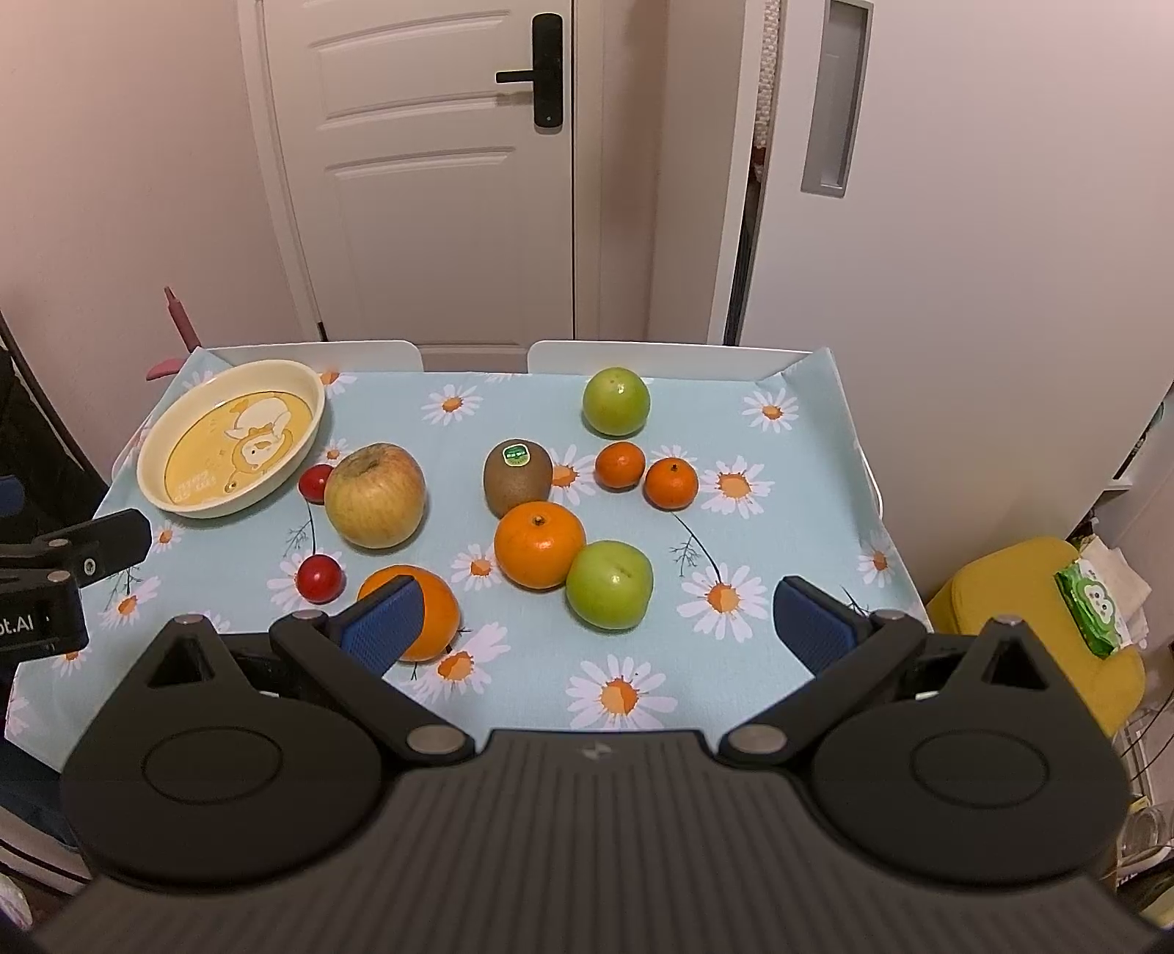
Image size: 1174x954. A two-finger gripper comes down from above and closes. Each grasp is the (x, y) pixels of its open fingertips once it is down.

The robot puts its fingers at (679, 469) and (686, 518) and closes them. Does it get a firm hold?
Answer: Yes

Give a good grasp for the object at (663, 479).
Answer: [[636, 501], [707, 496]]

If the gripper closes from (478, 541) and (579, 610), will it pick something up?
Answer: No

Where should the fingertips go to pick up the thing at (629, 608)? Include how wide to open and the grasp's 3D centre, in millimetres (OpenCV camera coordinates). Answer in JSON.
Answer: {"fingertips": [[550, 593], [666, 600]], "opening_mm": 70, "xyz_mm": [9, 86, 323]}

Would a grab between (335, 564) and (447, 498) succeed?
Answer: No

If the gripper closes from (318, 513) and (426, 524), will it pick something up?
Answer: Yes

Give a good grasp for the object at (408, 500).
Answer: [[320, 526], [437, 477]]

